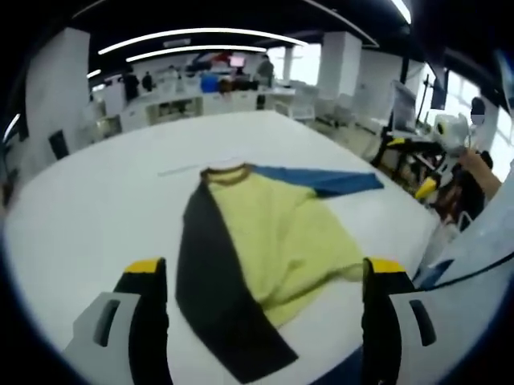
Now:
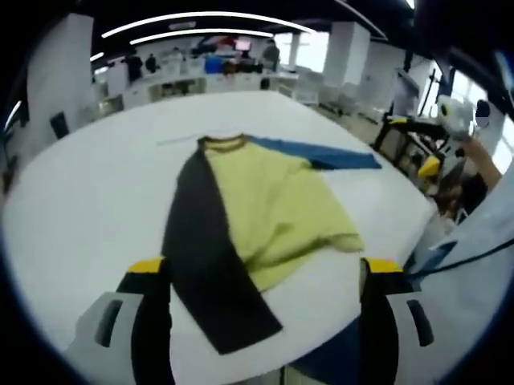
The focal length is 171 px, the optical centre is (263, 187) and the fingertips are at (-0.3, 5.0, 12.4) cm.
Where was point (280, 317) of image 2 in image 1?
[296, 348]
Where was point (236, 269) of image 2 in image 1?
[252, 310]
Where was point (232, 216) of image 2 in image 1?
[243, 256]
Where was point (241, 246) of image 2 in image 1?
[255, 288]
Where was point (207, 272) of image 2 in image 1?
[224, 314]
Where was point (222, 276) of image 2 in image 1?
[239, 317]
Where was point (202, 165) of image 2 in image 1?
[207, 201]
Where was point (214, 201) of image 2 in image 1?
[223, 240]
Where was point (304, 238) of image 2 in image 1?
[317, 272]
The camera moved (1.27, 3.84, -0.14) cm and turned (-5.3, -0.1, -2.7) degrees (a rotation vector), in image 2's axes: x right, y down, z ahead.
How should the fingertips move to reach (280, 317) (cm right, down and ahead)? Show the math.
In image 1: (296, 348)
Lens distortion: too large to triangulate
Depth ~ 17.0 cm
Right of the camera ~ 2.2 cm
Down from the camera ~ 16.4 cm
Offset = (right, down, depth) - fingertips = (2.2, 16.4, 17.0) - (-0.3, 5.0, 12.4) = (2.5, 11.4, 4.6) cm
Between the fingers? no
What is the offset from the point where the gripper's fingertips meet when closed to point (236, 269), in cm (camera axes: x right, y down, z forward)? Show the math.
In image 1: (252, 310)
Lens distortion: too large to triangulate
Depth ~ 18.7 cm
Right of the camera ~ -3.2 cm
Down from the camera ~ 9.9 cm
Offset = (right, down, depth) - fingertips = (-3.2, 9.9, 18.7) - (-0.3, 5.0, 12.4) = (-2.9, 4.9, 6.3) cm
Between the fingers? no
